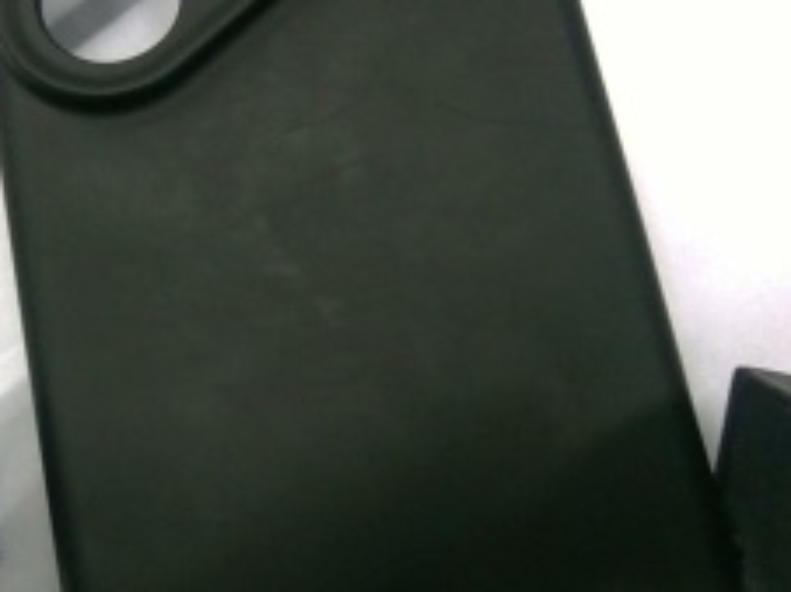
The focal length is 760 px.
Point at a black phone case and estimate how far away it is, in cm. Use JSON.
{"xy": [334, 355], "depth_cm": 9.4}
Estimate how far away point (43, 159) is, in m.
0.098
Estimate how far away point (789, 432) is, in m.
0.073
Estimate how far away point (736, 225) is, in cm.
10.5
